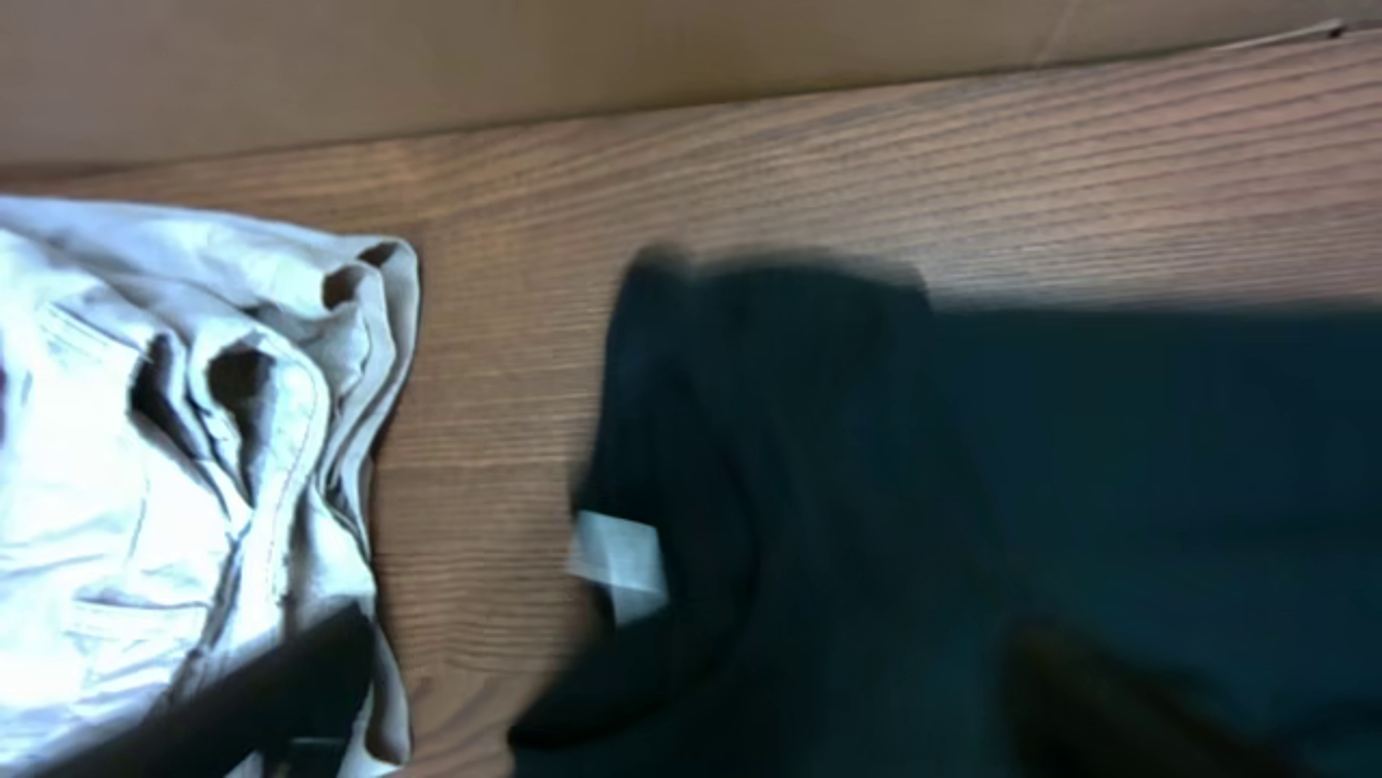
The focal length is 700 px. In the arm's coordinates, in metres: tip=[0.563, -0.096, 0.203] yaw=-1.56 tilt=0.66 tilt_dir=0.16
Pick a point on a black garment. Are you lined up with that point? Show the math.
Black garment: at (938, 487)
Where the gripper would land if lowered straight down: (742, 568)
Offset right in the picture: about 0.078 m
Offset up in the picture: about 0.032 m
Picture right, in the arm's axes = (cos(yaw), sin(yaw)) = (cos(-1.56), sin(-1.56)) = (0.011, -1.000)
Picture up, in the arm's axes = (-sin(yaw), cos(yaw)) = (1.000, 0.011)
Move = offset right * picture right + offset up * picture up = 0.078 * (0.011, -1.000) + 0.032 * (1.000, 0.011) = (0.033, -0.078) m
Target = tip + move = (0.563, -0.096) + (0.033, -0.078) = (0.596, -0.174) m
Distance to move = sqrt(0.033^2 + (-0.078)^2) = 0.085 m
Lined up (within 0.02 m)? 0.085 >= 0.02, so no
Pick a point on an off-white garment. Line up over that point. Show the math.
Off-white garment: at (208, 331)
Where the gripper would land if lowered straight down: (742, 568)
Offset right in the picture: about -0.203 m
Offset up in the picture: about 0.086 m
Picture right, in the arm's axes = (cos(yaw), sin(yaw)) = (cos(-1.56), sin(-1.56)) = (0.011, -1.000)
Picture up, in the arm's axes = (-sin(yaw), cos(yaw)) = (1.000, 0.011)
Move = offset right * picture right + offset up * picture up = -0.203 * (0.011, -1.000) + 0.086 * (1.000, 0.011) = (0.084, 0.204) m
Target = tip + move = (0.563, -0.096) + (0.084, 0.204) = (0.647, 0.108) m
Distance to move = sqrt(0.084^2 + 0.204^2) = 0.221 m
Lined up to begin with (within 0.02 m)? 0.221 >= 0.02, so no
